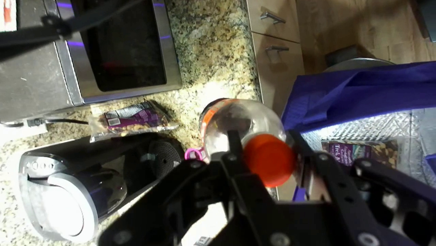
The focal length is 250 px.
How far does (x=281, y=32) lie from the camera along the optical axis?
905mm

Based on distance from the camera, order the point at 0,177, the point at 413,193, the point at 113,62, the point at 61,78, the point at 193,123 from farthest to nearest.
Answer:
1. the point at 0,177
2. the point at 193,123
3. the point at 113,62
4. the point at 61,78
5. the point at 413,193

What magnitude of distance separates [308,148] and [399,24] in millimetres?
1267

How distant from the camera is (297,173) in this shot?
14.4 centimetres

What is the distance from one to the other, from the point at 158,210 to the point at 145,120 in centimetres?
56.9

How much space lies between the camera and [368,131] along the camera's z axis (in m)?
0.648

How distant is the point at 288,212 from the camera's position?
0.303 ft

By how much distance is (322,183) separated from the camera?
10.3cm

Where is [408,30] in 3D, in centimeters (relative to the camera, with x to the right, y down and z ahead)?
(80.9, -39.9, 107.1)

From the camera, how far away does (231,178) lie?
0.105m

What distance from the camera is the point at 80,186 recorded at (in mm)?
482

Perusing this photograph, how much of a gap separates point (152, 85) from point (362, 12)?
3.520 feet

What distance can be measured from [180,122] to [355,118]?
1.524 feet

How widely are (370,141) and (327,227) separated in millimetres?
652

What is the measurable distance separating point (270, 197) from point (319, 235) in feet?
0.063

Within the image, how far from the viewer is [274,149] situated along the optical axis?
147mm

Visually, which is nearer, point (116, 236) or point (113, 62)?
point (116, 236)

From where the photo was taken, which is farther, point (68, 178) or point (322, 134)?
point (322, 134)

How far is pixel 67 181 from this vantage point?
481mm

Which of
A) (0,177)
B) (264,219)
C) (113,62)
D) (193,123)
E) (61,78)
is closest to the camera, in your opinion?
(264,219)

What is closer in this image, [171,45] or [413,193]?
[413,193]

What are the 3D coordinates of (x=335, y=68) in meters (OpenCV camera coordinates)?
(0.304, -0.143, 0.655)

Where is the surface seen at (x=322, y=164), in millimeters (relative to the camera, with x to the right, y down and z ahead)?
(50, 20, 122)
